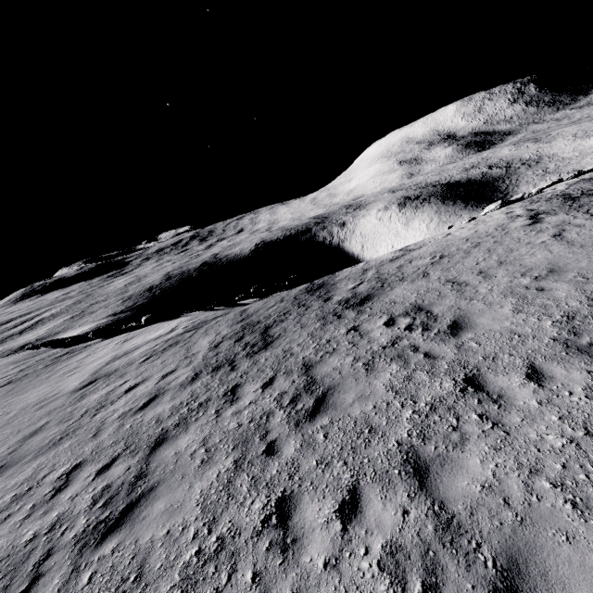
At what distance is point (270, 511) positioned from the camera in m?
4.54

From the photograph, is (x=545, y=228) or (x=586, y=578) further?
(x=545, y=228)

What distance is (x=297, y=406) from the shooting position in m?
6.72

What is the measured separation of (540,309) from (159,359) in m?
13.1

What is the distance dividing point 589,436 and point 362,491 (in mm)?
3239

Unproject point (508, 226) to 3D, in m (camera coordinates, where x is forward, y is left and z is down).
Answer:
(14.81, -10.58, -3.49)

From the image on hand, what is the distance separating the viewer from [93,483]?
6.45 metres

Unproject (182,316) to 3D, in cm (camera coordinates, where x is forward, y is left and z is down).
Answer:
(1997, 764, 134)

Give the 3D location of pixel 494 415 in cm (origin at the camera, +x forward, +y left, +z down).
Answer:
(491, -327, 197)

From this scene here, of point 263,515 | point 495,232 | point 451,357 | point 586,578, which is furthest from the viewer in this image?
point 495,232

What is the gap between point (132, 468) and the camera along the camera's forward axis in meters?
6.51

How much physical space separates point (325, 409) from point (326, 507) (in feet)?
6.97

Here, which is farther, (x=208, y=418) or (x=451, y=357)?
(x=208, y=418)

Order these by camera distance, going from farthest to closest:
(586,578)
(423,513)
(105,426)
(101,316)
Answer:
(101,316), (105,426), (423,513), (586,578)

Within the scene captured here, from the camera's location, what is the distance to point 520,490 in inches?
148

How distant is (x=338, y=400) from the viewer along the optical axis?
646 cm

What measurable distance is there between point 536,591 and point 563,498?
1157 millimetres

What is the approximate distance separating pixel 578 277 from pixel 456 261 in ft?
14.7

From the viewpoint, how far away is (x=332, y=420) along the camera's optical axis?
5.97 m

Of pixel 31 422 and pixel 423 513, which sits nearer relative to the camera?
pixel 423 513

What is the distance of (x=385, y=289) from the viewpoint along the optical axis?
11.9 metres

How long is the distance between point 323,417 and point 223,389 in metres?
3.54

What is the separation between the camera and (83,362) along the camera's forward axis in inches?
624
